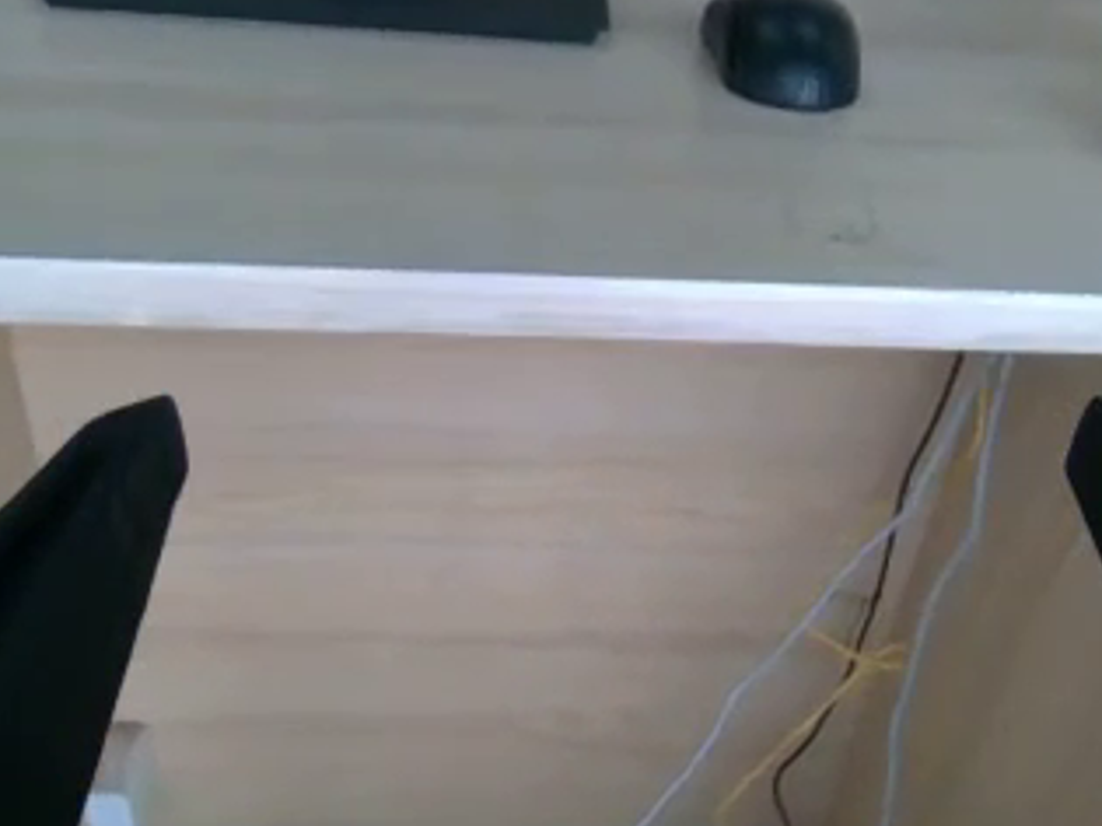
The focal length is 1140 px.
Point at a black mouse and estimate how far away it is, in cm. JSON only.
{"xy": [774, 26], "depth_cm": 40.3}
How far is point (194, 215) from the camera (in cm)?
29.8
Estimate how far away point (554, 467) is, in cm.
89.1
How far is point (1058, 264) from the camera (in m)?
0.31
